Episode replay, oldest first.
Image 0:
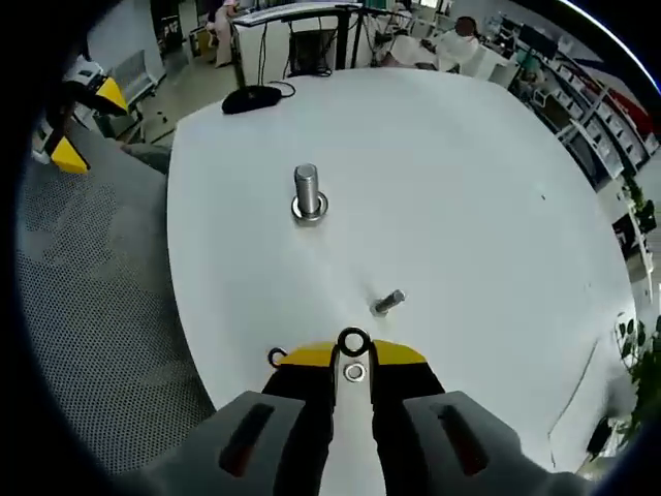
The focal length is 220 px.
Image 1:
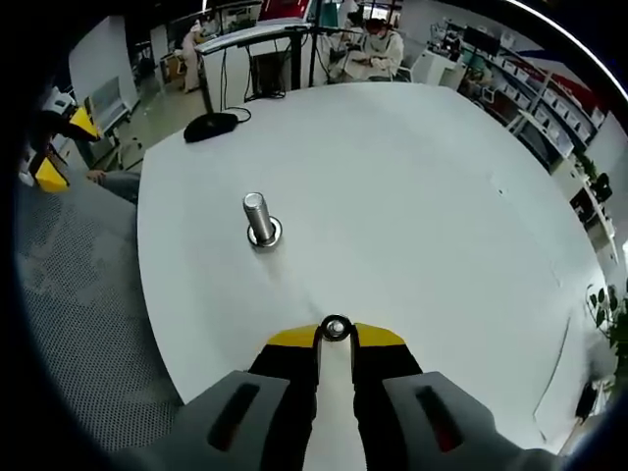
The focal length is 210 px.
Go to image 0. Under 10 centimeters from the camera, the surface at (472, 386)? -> no
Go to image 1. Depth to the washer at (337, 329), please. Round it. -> The depth is 12 centimeters.
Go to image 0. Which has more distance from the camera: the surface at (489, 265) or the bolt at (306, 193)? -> I'd go with the surface at (489, 265).
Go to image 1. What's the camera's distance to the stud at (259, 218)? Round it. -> I'd estimate 17 centimeters.
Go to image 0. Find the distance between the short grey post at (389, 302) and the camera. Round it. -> Roughly 15 centimeters from the viewpoint.
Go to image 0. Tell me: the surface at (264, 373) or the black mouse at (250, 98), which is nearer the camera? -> I'd say the surface at (264, 373).
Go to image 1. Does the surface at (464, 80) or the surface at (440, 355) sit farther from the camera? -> The surface at (464, 80), it's more distant.
